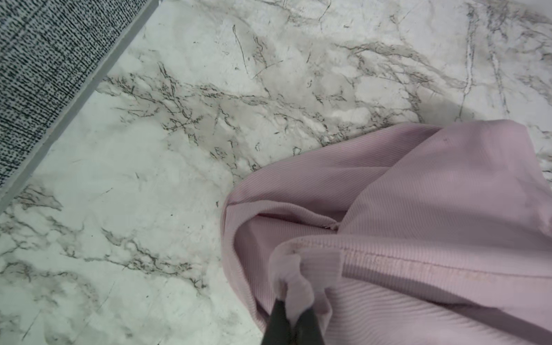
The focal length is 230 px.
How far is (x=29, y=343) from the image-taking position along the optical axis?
0.610 feet

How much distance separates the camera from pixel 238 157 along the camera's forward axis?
222 millimetres

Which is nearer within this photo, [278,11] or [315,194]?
[315,194]

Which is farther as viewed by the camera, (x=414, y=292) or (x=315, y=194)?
(x=315, y=194)

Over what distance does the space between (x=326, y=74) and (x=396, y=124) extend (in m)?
0.087

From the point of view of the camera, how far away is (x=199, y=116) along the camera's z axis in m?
0.234

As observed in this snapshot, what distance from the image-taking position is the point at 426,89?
0.240 m

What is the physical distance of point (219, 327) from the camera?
185 millimetres

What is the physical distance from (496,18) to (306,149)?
0.284m

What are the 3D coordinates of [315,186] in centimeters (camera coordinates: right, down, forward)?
(3.6, 1.2, 20.2)

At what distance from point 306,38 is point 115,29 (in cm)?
25.0

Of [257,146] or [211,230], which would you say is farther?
[257,146]

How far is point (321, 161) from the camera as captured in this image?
0.211 metres

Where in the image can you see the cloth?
[434, 212]

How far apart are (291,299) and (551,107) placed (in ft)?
1.141

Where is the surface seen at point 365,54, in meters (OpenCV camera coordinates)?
(0.100, -0.122, 0.252)

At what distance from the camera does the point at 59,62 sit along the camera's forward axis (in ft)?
0.895

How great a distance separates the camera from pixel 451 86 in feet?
0.792
